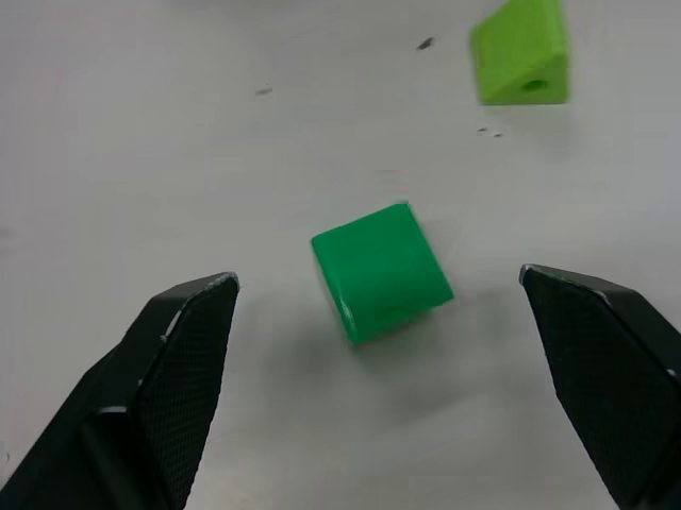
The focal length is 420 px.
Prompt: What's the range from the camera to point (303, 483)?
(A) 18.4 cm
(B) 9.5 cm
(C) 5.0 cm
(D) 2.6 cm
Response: (B)

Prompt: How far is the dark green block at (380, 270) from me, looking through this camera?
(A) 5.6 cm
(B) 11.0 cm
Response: (B)

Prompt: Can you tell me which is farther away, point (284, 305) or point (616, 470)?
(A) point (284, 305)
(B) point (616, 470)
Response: (A)

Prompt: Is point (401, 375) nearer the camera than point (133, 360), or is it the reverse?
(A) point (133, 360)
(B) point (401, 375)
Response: (A)

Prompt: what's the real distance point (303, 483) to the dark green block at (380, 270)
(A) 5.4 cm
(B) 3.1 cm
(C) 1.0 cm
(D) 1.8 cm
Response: (A)

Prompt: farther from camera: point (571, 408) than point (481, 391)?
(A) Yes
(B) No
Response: (B)

